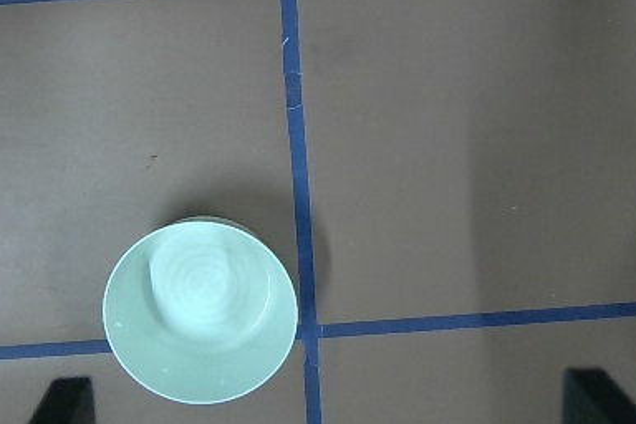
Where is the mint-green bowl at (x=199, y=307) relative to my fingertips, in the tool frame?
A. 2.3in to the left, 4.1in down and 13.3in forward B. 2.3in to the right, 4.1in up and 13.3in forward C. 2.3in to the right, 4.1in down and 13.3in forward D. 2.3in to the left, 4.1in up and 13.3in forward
A
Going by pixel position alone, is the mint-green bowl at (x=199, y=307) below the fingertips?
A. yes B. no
B
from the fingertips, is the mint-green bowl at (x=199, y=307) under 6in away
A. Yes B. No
B
